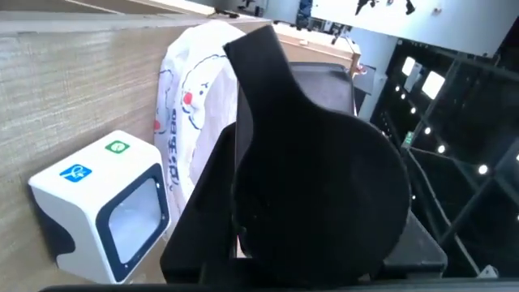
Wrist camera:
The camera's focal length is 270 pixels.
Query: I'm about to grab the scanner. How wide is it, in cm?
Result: 9.8 cm.
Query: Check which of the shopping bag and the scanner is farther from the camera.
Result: The shopping bag.
